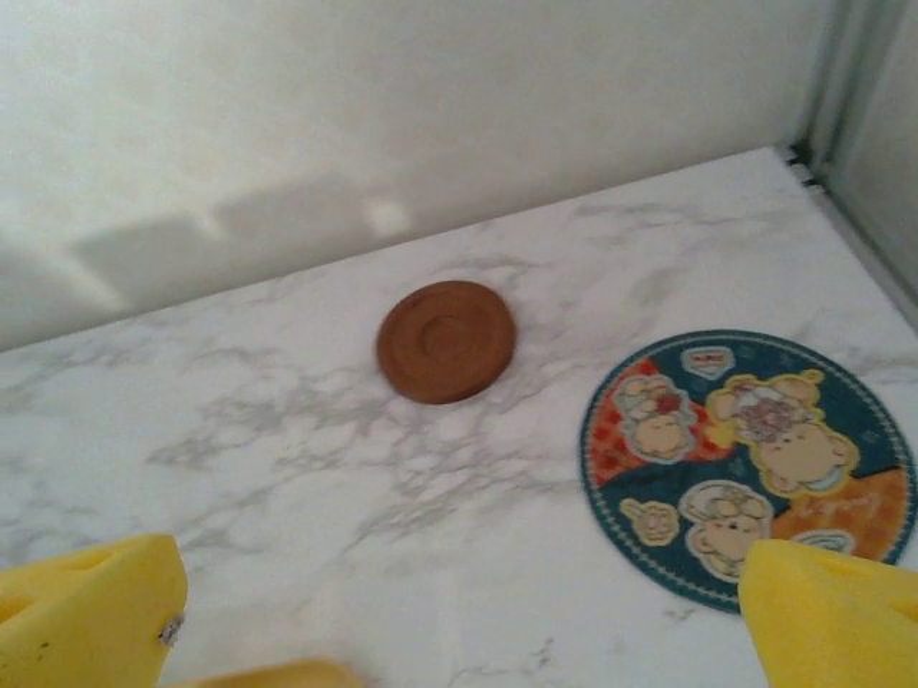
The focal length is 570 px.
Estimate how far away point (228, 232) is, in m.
0.503
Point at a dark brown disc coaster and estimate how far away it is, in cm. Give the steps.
Pixel: (446, 341)
Edge pixels: (386, 378), (507, 306)
Size in pixels = sqrt((507 - 386)**2 + (378 - 306)**2) = 141 px
Actual size ~ 10.7 cm
Depth = focal length * actual size / size in pixels = 570 * 10.7 / 141 = 43.3 cm
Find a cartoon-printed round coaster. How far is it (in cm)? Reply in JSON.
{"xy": [746, 459], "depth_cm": 33.4}
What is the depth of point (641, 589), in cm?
31.0
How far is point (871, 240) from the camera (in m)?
0.424
